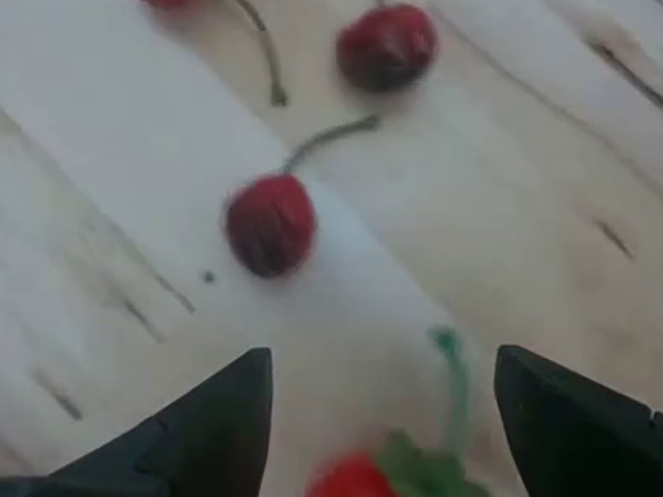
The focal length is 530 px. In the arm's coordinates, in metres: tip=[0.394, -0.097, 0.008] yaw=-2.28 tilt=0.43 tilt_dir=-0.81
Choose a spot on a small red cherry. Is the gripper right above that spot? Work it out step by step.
Small red cherry: at (390, 43)
Going straight down, the gripper lands at: (374, 356)
Offset right in the image: about 0.001 m
Offset up in the image: about 0.072 m
Image right, in the arm's axes = (cos(yaw), sin(yaw)) = (cos(-2.28), sin(-2.28)) = (-0.651, -0.759)
Image up, in the arm's axes = (-sin(yaw), cos(yaw)) = (0.759, -0.651)
Move = offset right * image right + offset up * image up = 0.001 * (-0.651, -0.759) + 0.072 * (0.759, -0.651) = (0.054, -0.048) m
New position = tip + move = (0.394, -0.097) + (0.054, -0.048) = (0.448, -0.145) m
Distance to move = sqrt(0.054^2 + (-0.048)^2) = 0.072 m
Lined up (within 0.02 m)? 0.072 >= 0.02, so no
